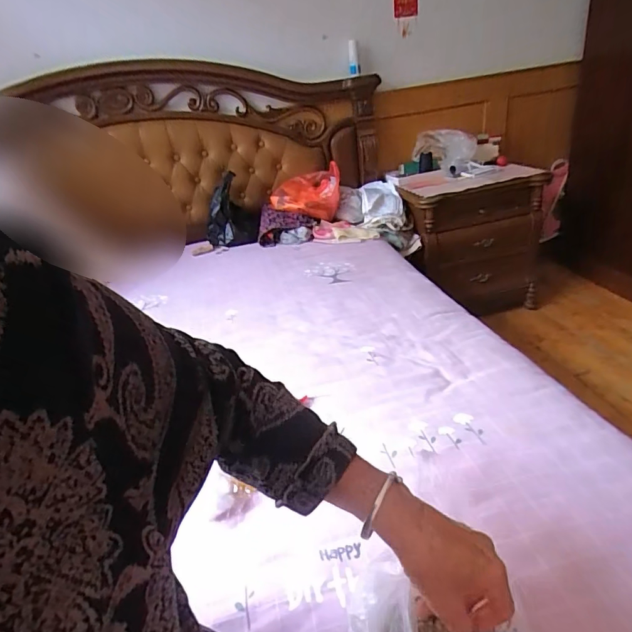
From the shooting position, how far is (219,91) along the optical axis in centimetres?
145.6

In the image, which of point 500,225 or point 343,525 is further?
point 500,225

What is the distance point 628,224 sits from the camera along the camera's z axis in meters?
1.72

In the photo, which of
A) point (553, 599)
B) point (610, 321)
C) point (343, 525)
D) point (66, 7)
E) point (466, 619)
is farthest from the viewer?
point (610, 321)

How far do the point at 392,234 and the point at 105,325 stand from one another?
138.4 centimetres

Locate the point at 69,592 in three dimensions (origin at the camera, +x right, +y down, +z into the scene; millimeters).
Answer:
(-106, 119, 186)

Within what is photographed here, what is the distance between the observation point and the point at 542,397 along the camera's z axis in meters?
0.75

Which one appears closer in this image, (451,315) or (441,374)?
(441,374)

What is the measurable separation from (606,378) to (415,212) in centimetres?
80.5

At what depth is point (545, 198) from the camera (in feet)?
5.74

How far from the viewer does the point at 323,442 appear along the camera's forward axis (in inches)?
14.65

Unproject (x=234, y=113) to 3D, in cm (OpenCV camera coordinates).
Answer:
(-29.1, -72.6, 154.6)

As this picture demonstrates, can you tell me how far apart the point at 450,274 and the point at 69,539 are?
1500mm

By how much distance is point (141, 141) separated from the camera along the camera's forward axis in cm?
149.4

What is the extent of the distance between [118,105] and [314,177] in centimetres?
68.8

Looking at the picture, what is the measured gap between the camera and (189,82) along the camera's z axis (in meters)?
1.43

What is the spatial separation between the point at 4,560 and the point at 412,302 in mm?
975

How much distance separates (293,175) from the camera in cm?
158.4

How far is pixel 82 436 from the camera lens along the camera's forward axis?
0.642 feet

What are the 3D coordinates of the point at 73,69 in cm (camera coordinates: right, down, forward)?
(-77.7, -78.9, 138.1)

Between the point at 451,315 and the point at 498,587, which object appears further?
the point at 451,315

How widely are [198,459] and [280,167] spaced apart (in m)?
1.41

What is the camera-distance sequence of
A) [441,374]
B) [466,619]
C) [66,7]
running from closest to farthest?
[466,619], [441,374], [66,7]
